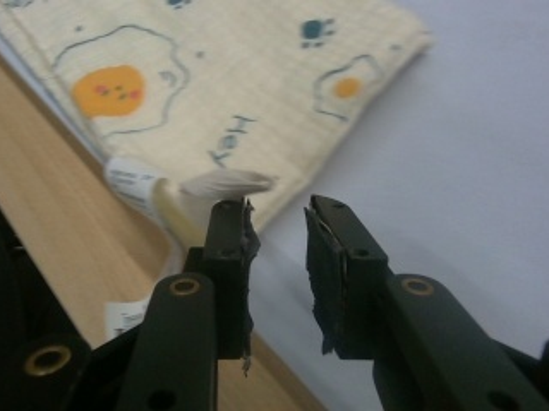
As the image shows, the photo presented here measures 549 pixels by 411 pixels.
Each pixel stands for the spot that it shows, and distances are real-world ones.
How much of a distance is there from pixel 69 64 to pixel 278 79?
110 mm

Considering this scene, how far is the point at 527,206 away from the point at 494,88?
0.058 m

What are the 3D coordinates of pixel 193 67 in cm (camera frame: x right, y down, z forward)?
(-4.1, -7.0, 18.6)

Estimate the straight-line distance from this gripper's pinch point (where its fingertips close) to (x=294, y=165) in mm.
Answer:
56

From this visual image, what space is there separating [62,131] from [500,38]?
0.722 feet

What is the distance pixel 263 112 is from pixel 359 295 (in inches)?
4.69

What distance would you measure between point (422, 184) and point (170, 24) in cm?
15.3

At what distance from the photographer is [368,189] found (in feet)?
0.536

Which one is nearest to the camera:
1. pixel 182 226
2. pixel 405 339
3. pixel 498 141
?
pixel 405 339

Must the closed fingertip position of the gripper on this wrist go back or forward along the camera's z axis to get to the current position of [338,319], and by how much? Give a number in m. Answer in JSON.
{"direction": "back", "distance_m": 0.034}

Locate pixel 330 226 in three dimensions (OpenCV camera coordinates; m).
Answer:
(0.013, 0.005, 0.089)

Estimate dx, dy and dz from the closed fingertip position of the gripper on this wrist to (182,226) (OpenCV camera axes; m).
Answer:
(-0.031, 0.001, 0.012)

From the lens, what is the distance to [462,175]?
164mm

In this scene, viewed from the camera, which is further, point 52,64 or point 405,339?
point 52,64

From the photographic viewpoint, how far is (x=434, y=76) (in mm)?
182

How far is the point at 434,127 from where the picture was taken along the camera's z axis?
0.173 m

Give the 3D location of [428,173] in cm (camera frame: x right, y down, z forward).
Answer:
(6.5, -1.4, 16.5)

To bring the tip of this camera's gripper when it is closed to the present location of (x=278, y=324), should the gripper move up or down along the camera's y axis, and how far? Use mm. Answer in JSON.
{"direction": "down", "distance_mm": 40}

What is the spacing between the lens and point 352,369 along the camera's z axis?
0.136 meters

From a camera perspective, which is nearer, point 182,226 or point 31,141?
point 182,226

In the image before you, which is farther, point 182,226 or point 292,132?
point 292,132

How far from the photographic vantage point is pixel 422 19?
0.195 m

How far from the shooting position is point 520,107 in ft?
0.569

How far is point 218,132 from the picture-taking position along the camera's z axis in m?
0.171

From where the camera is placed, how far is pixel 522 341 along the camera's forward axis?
0.453 ft

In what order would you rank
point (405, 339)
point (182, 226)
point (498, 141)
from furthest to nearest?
point (498, 141) > point (182, 226) > point (405, 339)

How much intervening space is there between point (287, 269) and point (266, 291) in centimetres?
1.2
